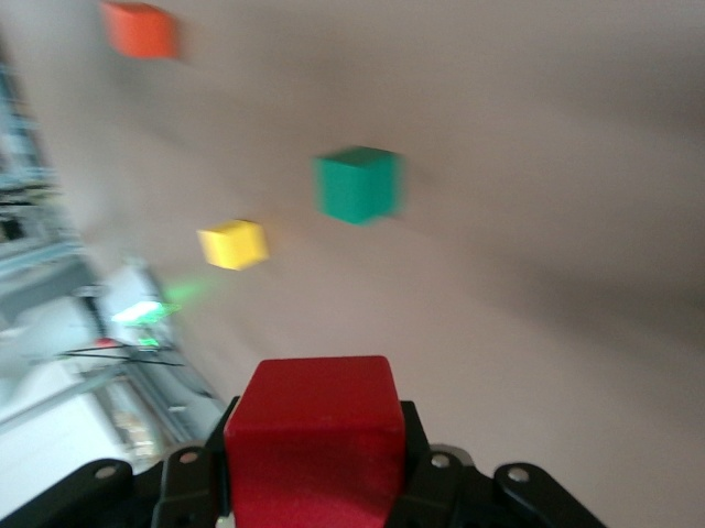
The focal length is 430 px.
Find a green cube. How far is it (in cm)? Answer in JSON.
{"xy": [358, 178], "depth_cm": 31.8}
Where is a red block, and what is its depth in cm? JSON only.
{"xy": [314, 429], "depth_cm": 12.2}
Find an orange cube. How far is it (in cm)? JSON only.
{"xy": [140, 30], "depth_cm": 50.0}
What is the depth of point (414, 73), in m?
0.30
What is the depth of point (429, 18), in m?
0.28
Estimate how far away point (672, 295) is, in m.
0.24
